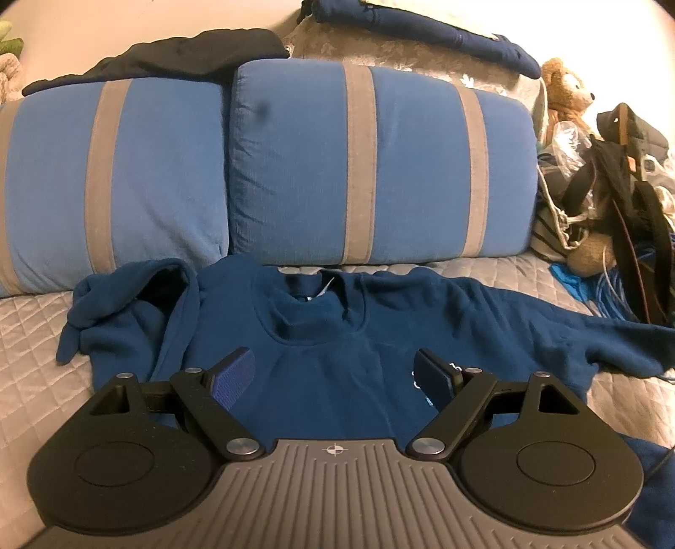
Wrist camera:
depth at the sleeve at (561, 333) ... 14 in
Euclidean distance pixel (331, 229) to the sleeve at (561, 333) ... 14 in
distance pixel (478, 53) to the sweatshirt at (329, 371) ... 25 in
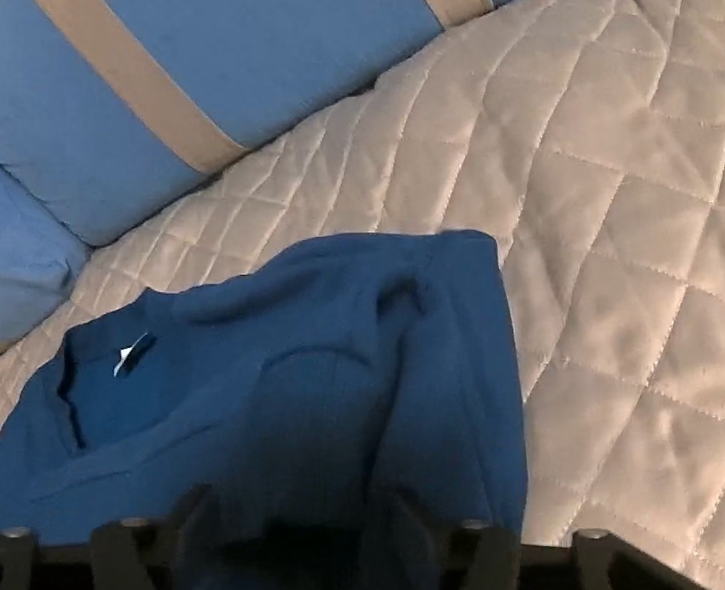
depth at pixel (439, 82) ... 12 in
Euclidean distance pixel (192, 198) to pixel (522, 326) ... 12 in
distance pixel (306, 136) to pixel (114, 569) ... 14 in
